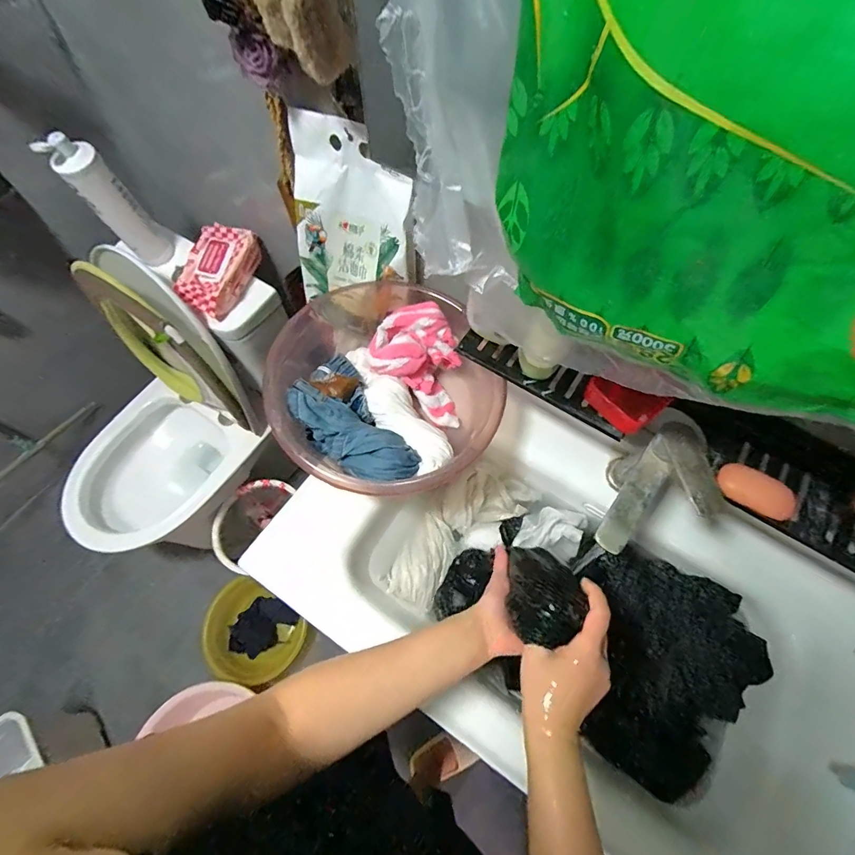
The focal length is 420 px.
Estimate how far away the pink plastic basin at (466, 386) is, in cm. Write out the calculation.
Edges: (263, 388), (506, 388)
True size ≈ 38.7 cm
Size in the image = 506 - 263 = 243 px
Distance from the camera = focal length * true size / size in the image = 420 * 38.7 / 243 = 66.9 cm
